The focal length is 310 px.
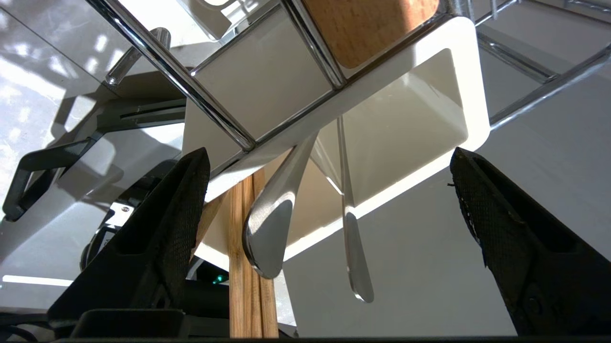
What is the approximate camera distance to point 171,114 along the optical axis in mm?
465

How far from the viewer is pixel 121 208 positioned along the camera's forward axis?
0.503 meters

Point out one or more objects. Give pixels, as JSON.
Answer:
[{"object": "thinner steel handle", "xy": [355, 252]}, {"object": "broad steel handle", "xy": [270, 229]}, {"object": "wooden chopsticks", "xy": [248, 267]}]

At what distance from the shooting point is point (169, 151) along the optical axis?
484 mm
